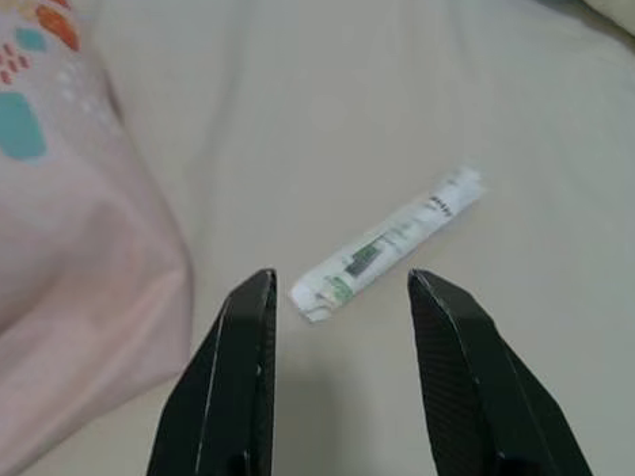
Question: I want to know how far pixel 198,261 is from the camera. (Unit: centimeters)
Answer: 35.2cm

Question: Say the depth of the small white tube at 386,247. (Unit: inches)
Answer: 13.3in

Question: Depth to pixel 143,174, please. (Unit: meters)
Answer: 0.322m

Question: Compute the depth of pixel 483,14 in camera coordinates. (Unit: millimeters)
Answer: 456mm

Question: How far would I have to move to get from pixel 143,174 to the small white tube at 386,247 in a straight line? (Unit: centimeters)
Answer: 15.3cm

